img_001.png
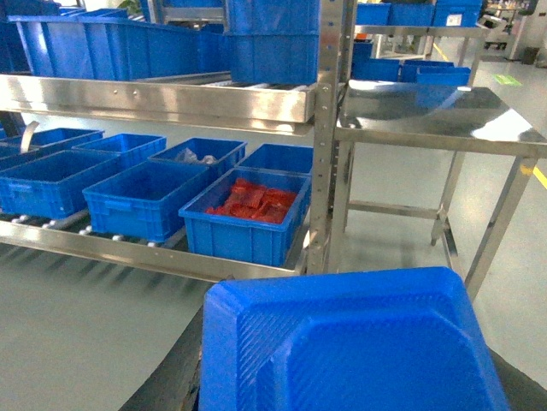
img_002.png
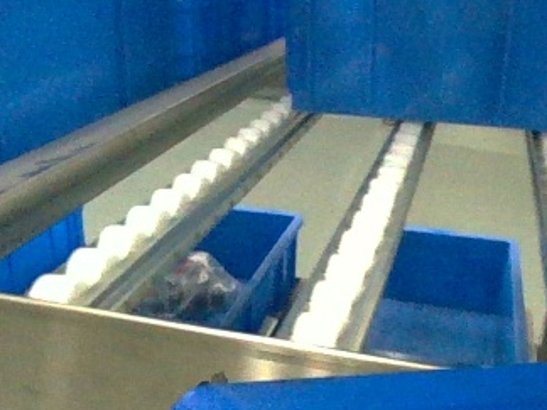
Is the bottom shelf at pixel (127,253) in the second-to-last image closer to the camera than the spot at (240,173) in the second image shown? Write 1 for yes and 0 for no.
0
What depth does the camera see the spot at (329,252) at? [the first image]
1231 mm.
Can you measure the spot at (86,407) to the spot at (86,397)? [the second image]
6 mm.
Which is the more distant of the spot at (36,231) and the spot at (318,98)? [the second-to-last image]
The spot at (36,231).
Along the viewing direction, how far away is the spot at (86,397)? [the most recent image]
327 mm.
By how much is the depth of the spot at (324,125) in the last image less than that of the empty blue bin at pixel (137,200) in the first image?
463 mm.
